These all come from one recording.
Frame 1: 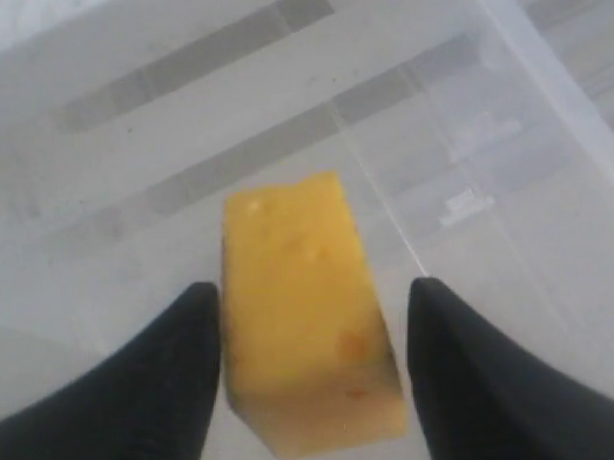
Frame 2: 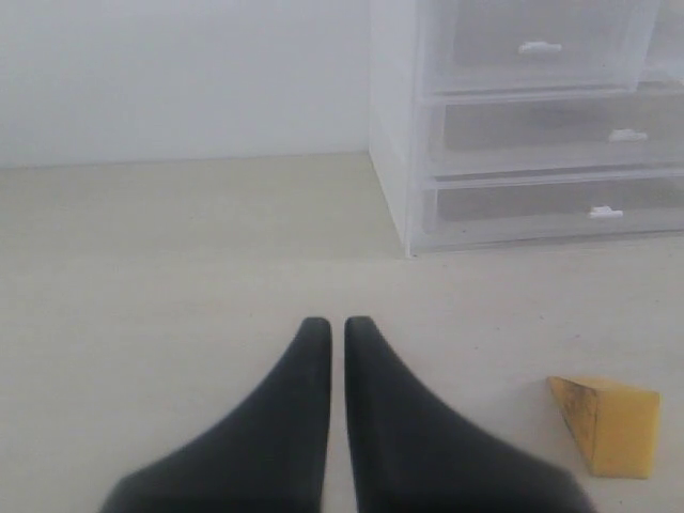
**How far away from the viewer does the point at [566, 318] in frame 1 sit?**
0.294 m

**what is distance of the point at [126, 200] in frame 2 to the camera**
0.597 m

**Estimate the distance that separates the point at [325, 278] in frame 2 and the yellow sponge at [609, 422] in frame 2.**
0.245 m

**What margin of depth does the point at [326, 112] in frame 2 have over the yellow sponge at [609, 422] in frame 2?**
0.365 m

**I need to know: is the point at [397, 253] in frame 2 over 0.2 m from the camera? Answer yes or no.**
yes

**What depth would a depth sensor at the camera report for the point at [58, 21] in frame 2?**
0.581 m

